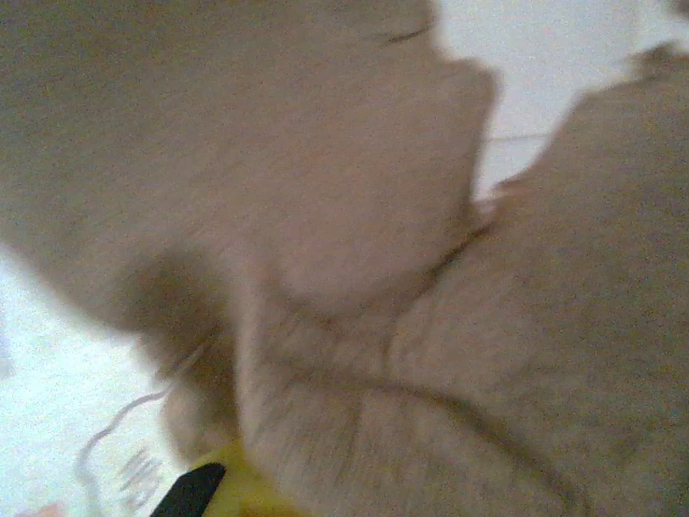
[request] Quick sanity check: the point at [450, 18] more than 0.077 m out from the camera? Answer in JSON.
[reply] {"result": true}
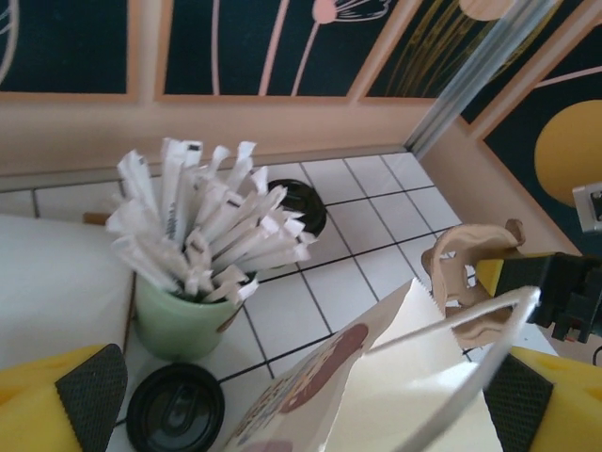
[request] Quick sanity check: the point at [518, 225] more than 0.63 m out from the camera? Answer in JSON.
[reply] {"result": false}
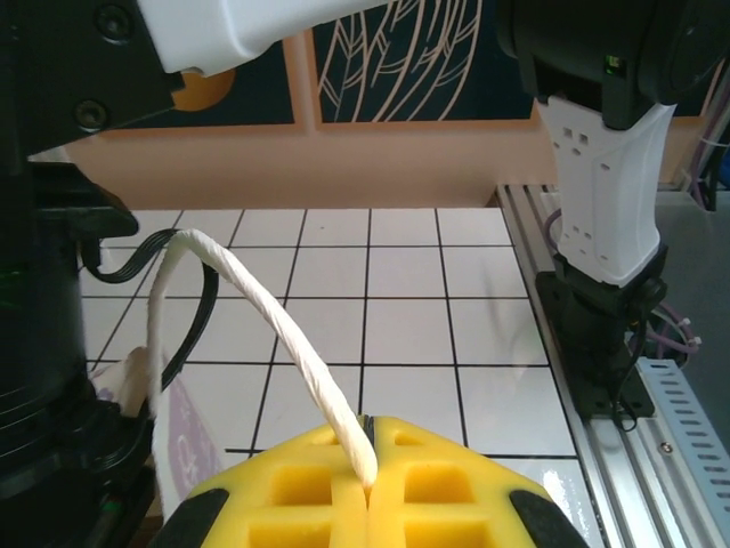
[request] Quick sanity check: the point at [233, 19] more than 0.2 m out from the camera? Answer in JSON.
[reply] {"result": false}
